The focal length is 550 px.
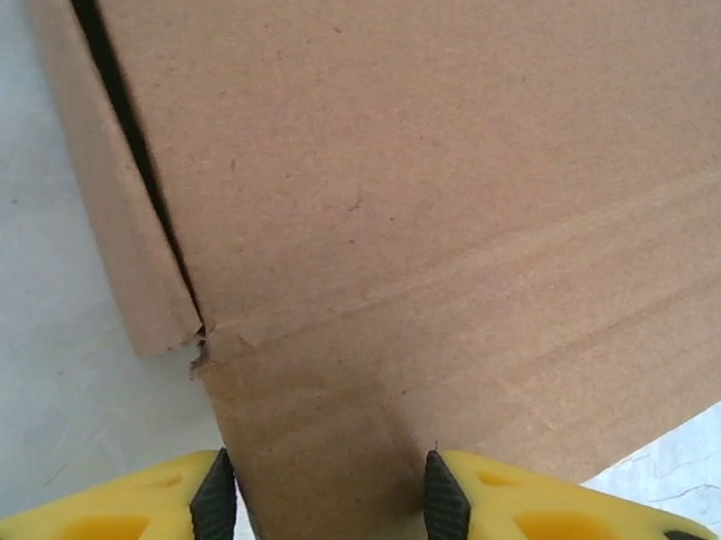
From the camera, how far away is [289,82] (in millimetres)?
118

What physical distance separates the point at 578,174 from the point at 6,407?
0.14m

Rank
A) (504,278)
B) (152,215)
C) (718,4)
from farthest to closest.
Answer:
1. (718,4)
2. (504,278)
3. (152,215)

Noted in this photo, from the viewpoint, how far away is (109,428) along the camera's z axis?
120 millimetres

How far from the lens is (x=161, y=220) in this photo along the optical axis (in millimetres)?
103

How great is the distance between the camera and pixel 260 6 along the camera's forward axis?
11.9 cm

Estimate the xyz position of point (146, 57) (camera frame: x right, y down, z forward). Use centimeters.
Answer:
(-4.3, -4.3, 10.7)

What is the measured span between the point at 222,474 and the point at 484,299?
0.223 feet

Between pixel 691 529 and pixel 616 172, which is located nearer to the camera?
pixel 691 529

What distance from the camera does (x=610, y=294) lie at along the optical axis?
13.6 cm

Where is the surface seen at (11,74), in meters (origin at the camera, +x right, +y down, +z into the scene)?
(-0.081, -0.045, 0.121)

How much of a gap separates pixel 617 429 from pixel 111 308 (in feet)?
0.40

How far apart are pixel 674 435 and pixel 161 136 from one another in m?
0.19

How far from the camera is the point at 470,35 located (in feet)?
0.45

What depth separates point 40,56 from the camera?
123mm

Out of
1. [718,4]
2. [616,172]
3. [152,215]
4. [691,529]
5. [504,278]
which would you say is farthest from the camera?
[718,4]

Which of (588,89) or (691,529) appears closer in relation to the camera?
(691,529)

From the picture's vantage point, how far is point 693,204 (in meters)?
0.15

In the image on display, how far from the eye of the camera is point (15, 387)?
0.371ft

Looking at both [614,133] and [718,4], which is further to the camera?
[718,4]

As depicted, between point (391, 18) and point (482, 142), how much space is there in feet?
0.12

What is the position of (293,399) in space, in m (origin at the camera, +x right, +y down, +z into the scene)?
(-0.013, 0.024, 0.102)

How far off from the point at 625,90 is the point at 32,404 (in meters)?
0.17
